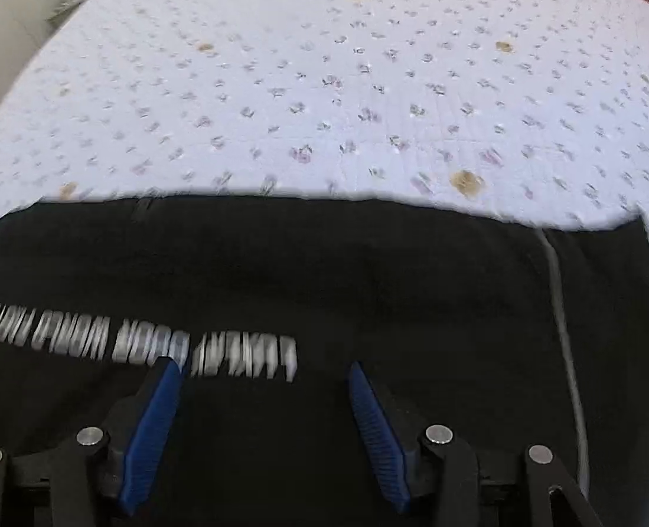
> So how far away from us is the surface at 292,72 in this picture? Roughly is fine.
30 centimetres
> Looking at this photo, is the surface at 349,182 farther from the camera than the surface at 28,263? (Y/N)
Y
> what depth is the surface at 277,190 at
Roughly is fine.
24 centimetres
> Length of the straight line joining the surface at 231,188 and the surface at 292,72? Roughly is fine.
14 centimetres
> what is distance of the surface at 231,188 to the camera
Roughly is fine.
25 centimetres
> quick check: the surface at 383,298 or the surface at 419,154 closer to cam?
The surface at 383,298
